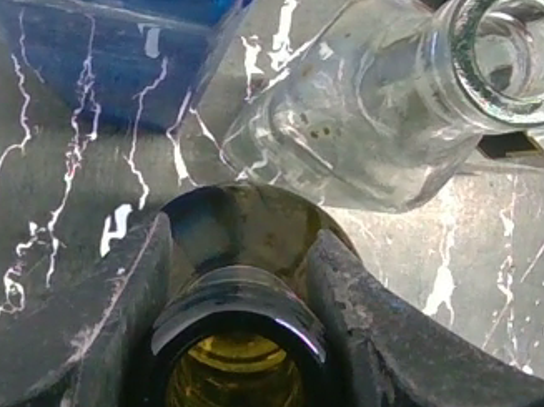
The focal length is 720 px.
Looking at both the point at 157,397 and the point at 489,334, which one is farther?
the point at 489,334

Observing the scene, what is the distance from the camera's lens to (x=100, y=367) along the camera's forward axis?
8.4cm

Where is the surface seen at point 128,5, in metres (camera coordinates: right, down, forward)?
(-0.026, -0.036, 0.129)

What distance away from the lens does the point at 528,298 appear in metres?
0.410

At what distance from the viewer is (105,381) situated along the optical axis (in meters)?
0.085

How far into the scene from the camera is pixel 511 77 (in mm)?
139

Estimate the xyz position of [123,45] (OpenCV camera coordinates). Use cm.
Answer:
(-3.4, -3.6, 16.2)

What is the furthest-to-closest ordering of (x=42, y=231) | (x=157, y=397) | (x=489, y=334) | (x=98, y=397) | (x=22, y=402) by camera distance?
(x=489, y=334) → (x=42, y=231) → (x=157, y=397) → (x=98, y=397) → (x=22, y=402)

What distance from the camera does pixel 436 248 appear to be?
0.401 m

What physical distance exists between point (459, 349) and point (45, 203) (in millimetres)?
314

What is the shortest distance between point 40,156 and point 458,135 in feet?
0.850

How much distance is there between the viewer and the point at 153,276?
0.121m

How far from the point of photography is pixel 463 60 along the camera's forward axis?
0.135 meters

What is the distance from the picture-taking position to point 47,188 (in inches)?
14.44

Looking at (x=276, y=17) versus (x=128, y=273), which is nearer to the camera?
(x=128, y=273)

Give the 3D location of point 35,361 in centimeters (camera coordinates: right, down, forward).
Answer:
(-2.6, 1.7, 7.9)

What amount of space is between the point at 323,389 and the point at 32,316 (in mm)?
42

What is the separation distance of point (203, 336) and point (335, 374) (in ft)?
0.064

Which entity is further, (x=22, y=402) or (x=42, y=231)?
(x=42, y=231)

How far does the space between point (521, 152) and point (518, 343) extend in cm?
17.3

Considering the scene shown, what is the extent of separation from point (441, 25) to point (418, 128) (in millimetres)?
35

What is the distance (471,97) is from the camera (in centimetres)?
13.8

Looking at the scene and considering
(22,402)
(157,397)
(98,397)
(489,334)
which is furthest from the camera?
(489,334)
